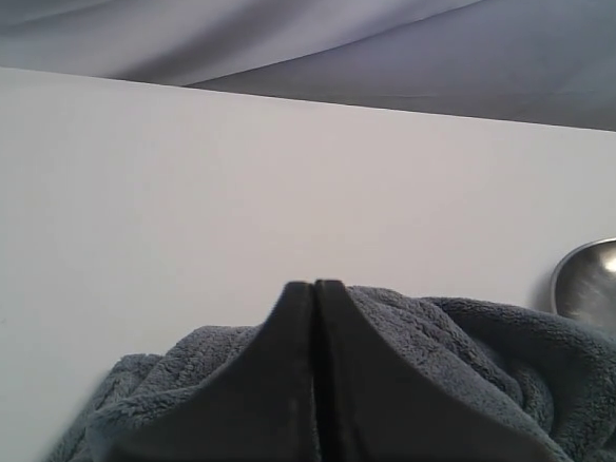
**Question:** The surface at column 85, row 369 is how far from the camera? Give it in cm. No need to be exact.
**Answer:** about 32 centimeters

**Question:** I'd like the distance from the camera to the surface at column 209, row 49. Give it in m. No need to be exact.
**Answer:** about 1.07 meters

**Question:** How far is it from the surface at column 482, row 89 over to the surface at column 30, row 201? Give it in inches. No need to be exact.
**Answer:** about 37 inches

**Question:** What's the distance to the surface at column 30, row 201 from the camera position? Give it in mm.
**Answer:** about 457 millimeters

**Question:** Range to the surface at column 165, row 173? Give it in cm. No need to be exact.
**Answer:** about 51 centimeters

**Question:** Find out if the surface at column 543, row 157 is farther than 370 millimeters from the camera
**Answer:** yes

